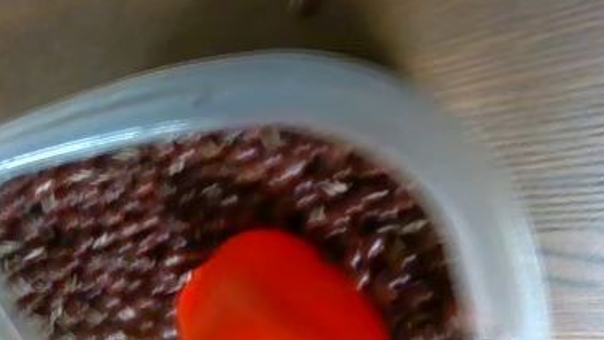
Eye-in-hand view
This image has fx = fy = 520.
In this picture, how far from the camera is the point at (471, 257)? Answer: Approximately 9.3 centimetres
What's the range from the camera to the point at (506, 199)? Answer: Approximately 16.6 centimetres
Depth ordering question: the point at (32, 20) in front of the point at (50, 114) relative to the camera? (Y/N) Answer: N
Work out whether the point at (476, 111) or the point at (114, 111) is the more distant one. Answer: The point at (476, 111)
